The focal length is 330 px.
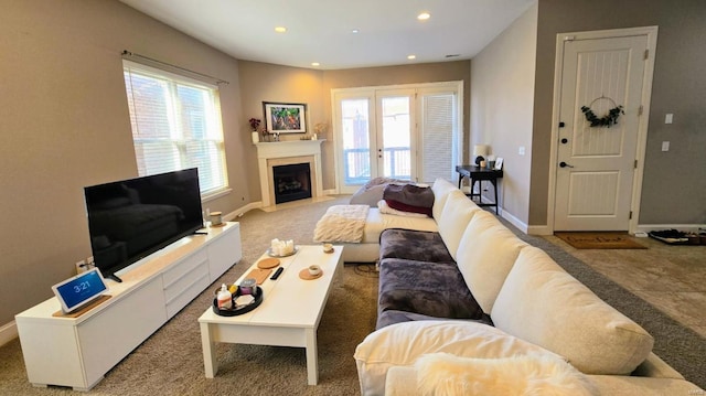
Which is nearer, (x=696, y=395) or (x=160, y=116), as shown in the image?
(x=696, y=395)

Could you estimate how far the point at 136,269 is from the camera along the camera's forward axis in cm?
235

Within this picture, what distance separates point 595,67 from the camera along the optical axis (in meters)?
3.74

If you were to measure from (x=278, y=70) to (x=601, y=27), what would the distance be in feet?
16.4

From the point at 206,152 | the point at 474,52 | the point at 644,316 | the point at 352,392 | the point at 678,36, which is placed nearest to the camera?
the point at 352,392

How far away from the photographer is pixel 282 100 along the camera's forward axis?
644 cm

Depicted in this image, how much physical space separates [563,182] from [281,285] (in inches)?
142

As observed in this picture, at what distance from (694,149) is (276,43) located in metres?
5.49

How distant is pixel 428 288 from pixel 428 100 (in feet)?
18.6

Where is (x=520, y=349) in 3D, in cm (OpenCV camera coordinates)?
(51, 46, 101)

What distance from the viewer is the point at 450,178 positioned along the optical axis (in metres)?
7.20

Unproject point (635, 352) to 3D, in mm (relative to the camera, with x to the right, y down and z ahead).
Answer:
(779, 425, 910)

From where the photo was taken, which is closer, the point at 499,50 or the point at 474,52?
the point at 499,50

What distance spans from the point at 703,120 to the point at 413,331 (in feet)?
15.6

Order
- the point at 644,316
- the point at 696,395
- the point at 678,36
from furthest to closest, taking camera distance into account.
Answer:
1. the point at 678,36
2. the point at 644,316
3. the point at 696,395

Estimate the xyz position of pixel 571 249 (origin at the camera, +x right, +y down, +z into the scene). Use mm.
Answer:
(2388, 565, 3604)

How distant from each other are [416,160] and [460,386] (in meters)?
6.55

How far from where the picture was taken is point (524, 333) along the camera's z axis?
1.20 metres

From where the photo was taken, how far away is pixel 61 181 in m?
2.69

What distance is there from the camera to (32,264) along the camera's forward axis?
97.0 inches

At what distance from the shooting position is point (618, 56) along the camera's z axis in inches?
146

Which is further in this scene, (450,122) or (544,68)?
(450,122)

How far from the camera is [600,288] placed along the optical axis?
274cm
